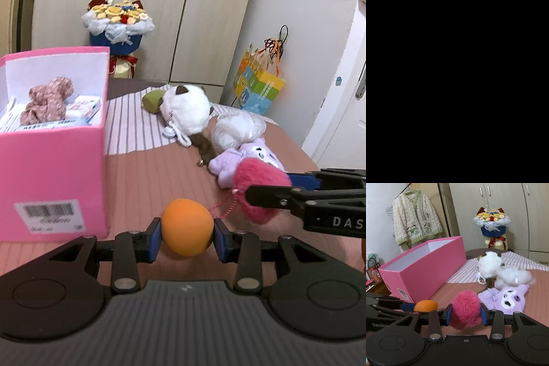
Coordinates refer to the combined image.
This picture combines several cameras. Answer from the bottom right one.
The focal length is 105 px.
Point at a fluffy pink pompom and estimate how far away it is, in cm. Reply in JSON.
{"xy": [466, 311], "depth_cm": 13.0}
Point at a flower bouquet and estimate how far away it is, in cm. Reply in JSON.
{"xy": [492, 224], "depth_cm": 61.3}
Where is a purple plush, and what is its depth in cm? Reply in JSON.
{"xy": [508, 300], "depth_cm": 17.6}
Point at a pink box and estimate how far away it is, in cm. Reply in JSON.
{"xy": [430, 273], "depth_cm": 26.7}
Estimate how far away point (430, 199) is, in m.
0.96
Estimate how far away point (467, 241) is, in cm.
105.4
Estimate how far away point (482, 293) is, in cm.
22.0
